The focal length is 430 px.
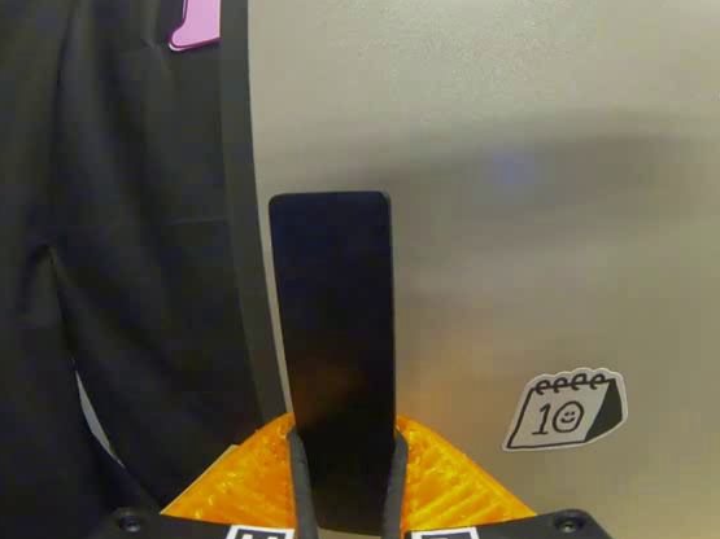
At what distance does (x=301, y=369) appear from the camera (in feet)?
0.323

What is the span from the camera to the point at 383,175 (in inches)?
4.58

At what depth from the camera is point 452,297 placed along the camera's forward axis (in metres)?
0.123

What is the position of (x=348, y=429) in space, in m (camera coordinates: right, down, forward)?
(-0.003, 0.048, 0.101)

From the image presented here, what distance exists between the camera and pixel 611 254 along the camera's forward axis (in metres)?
0.109

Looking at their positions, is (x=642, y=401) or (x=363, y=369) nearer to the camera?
(x=363, y=369)

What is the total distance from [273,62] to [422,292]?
0.308 ft

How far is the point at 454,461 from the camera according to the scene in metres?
0.099

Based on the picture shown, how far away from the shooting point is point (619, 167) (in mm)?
101

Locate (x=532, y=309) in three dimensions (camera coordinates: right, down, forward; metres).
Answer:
(0.053, 0.014, 0.118)

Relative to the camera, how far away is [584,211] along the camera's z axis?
0.352ft

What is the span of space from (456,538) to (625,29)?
158 mm

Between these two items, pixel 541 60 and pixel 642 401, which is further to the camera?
pixel 642 401

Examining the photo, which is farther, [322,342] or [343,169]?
[343,169]

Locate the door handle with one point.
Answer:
(332, 341)

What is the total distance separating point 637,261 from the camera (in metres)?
0.108

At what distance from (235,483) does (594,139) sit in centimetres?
14.4

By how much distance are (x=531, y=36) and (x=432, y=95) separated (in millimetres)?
38
